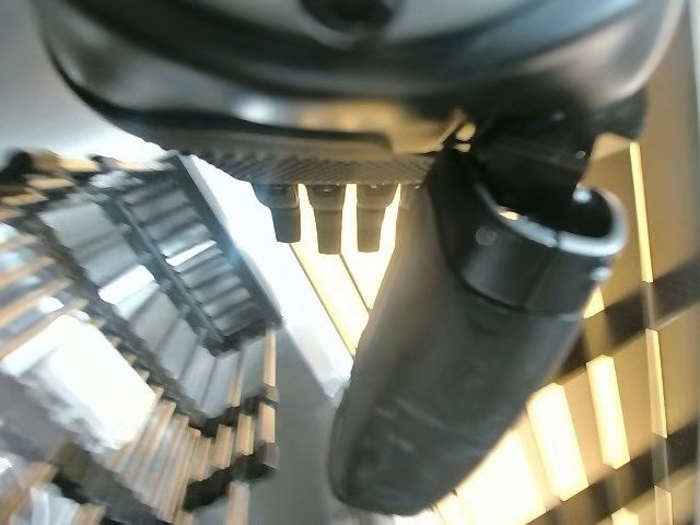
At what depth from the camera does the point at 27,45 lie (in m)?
0.14

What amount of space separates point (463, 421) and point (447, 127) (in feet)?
0.19

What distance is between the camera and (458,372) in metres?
0.06

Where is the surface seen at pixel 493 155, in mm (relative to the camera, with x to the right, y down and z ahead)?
(20, -19, 52)

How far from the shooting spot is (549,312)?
0.181 feet

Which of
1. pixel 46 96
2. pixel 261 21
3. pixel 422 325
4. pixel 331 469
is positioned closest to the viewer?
pixel 261 21

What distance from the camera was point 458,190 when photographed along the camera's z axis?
0.175ft

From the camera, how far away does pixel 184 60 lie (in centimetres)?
4.4

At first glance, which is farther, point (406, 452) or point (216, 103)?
point (406, 452)

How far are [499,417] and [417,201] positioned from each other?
4.7 cm

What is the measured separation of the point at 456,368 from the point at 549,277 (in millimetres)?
24

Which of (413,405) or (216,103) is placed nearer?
(216,103)

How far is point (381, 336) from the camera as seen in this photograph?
0.07 meters

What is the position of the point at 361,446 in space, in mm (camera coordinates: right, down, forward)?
(-1, 42, 81)

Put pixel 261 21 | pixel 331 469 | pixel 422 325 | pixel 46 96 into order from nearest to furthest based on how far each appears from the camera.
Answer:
pixel 261 21 < pixel 422 325 < pixel 331 469 < pixel 46 96

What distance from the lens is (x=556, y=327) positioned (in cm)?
5.7

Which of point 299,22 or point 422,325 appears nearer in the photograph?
point 299,22

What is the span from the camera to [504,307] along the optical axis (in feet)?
0.18

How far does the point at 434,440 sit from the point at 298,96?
72mm

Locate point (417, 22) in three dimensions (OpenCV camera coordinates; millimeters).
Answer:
(7, -31, 41)

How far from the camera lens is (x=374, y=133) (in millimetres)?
55
